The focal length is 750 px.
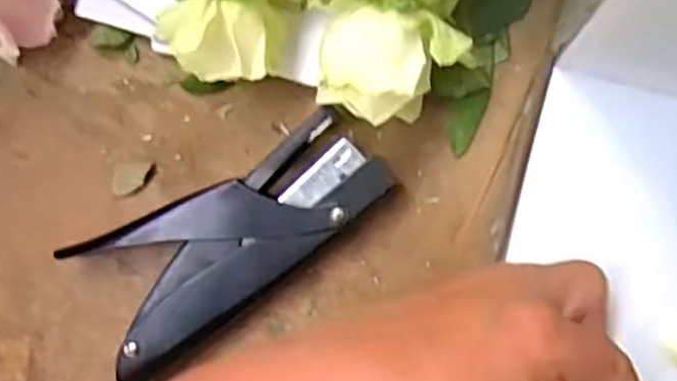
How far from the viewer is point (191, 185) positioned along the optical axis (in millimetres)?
359

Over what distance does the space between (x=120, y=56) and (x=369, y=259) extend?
152 millimetres

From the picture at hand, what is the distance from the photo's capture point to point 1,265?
366 millimetres

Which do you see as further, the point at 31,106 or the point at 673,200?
the point at 31,106

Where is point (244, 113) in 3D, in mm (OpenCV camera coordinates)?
(-43, -36, 354)

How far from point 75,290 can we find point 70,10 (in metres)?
0.131

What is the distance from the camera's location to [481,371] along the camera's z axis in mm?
221

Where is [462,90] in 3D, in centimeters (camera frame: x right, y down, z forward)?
(5.7, -4.5, 33.6)

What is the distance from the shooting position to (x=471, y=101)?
0.339m

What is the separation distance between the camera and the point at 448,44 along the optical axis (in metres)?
0.297

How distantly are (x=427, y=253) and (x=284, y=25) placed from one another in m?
0.121

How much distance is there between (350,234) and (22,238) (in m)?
0.157

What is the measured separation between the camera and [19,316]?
365 mm

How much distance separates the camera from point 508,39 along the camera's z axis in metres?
0.341

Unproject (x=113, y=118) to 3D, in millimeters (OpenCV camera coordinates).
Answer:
(-106, -34, 364)

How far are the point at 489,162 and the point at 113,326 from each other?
0.194m

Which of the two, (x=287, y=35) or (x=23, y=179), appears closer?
(x=287, y=35)

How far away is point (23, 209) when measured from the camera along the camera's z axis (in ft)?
1.200

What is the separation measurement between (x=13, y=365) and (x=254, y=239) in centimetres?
14.0

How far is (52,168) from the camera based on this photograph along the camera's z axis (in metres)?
0.367

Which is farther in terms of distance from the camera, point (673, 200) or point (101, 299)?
point (101, 299)
